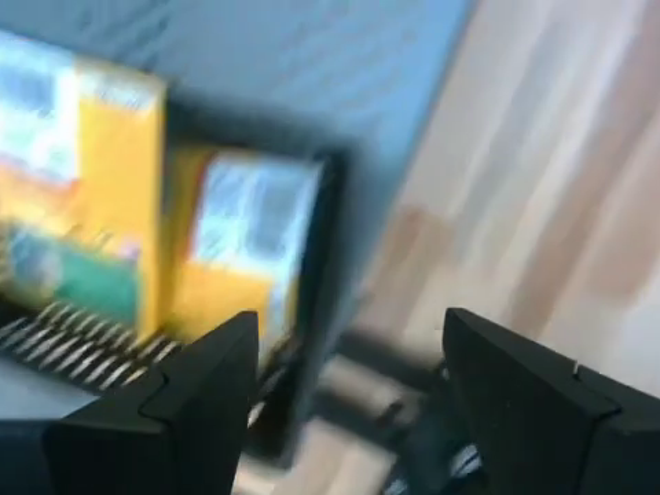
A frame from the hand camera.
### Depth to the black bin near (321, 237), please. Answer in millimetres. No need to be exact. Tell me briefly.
Estimated at 189 mm.

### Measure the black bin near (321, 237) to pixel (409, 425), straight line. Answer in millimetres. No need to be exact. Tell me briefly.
Looks like 205 mm.

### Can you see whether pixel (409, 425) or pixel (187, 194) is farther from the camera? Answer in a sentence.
Pixel (409, 425) is more distant.

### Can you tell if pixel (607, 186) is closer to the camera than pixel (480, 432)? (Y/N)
N

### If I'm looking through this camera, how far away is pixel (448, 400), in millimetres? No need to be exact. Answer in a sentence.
Pixel (448, 400) sits about 313 mm away.

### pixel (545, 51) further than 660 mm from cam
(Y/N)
N

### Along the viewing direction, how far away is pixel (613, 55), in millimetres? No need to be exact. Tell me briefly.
289 mm.

